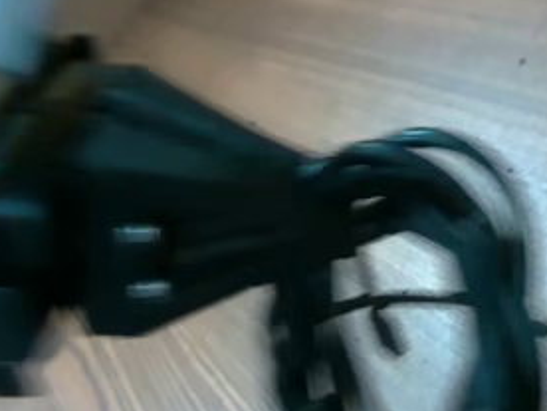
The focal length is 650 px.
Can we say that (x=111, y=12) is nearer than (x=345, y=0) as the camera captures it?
No

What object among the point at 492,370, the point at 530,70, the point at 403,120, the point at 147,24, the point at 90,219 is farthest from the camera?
the point at 147,24

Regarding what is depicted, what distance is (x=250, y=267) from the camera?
0.628 feet

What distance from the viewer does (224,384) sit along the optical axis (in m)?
0.495

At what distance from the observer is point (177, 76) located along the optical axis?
30.08 inches

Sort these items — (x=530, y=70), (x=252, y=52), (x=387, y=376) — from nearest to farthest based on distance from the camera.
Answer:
1. (x=387, y=376)
2. (x=530, y=70)
3. (x=252, y=52)

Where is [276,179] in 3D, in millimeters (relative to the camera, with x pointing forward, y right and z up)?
(186, 2, 7)

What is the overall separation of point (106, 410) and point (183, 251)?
430 millimetres

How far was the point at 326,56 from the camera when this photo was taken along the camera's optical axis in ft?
1.976

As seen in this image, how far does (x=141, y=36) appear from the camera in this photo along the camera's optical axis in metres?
0.873

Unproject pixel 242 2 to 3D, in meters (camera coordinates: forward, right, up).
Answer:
(0.747, -0.030, 0.225)

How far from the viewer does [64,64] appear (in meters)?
0.206

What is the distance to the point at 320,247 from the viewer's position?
188mm

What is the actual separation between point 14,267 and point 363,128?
0.385 metres

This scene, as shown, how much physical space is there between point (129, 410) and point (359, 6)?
40.8cm

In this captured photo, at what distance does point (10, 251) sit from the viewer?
0.168m

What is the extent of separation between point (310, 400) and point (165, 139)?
0.097 m

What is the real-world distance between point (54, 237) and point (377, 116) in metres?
0.382

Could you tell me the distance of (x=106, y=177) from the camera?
0.169 meters

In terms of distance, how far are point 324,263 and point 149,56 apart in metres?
0.689

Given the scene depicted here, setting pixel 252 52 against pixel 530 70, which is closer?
pixel 530 70

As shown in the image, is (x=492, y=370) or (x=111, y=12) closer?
(x=492, y=370)

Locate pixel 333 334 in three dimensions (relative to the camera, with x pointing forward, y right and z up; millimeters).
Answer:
(214, 21, -43)
